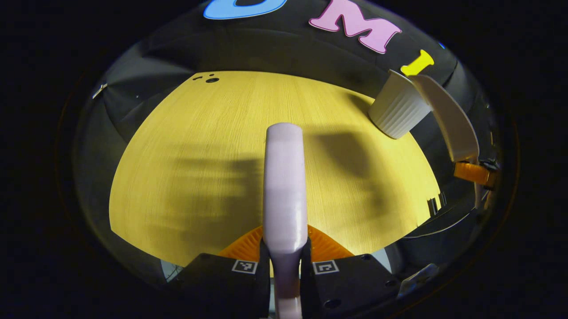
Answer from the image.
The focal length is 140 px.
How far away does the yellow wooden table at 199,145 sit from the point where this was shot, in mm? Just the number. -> 234
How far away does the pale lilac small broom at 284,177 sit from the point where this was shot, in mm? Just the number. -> 114
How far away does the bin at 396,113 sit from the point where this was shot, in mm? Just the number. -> 313
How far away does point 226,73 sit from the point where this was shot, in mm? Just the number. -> 436
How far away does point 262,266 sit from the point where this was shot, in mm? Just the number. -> 64
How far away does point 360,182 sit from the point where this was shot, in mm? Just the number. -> 257
